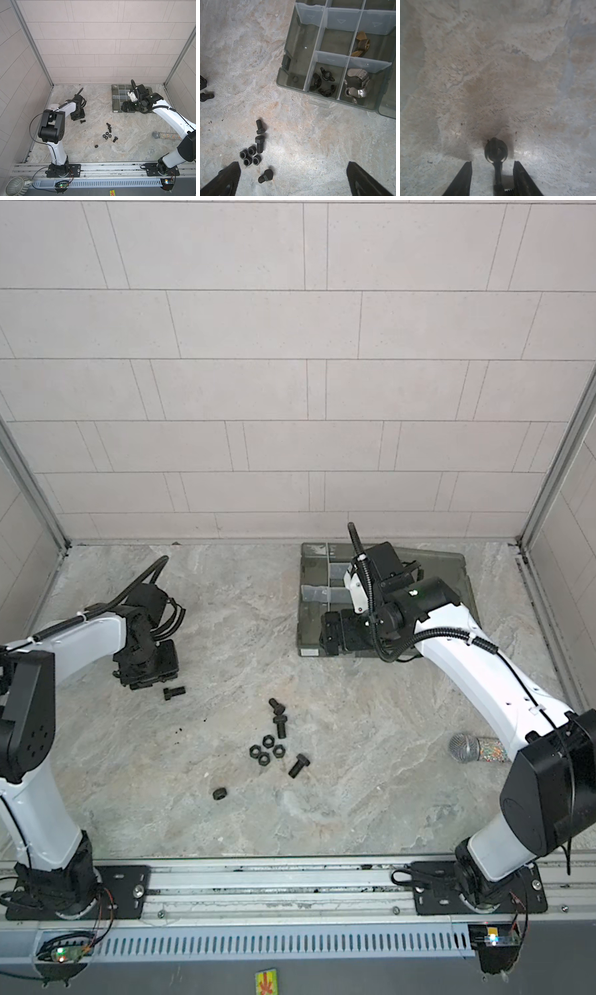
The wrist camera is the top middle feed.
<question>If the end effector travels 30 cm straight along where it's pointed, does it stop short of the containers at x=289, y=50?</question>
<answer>no</answer>
